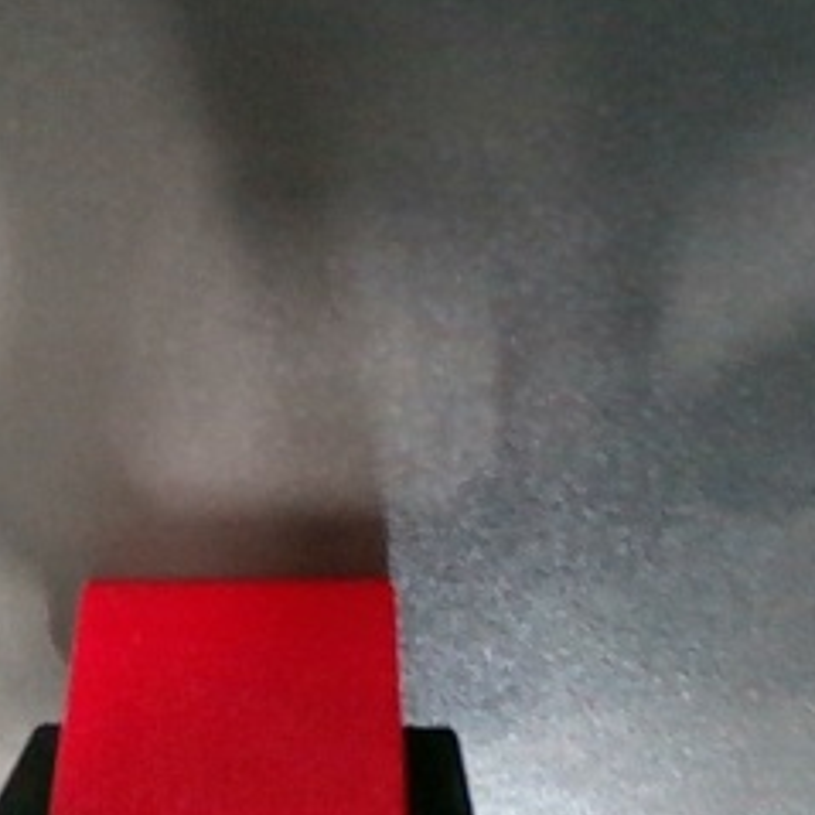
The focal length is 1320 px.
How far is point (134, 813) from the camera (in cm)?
12.7
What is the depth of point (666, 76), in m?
0.094
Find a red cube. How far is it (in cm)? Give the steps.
Pixel: (230, 796)
Edges: (56, 794), (404, 794)
Apparent span = 404 - 56 = 348 px
Real span ≈ 3.4 cm
Depth = focal length * real span / apparent span = 1320 * 3.4 / 348 = 12.9 cm
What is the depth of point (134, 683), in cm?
13.6
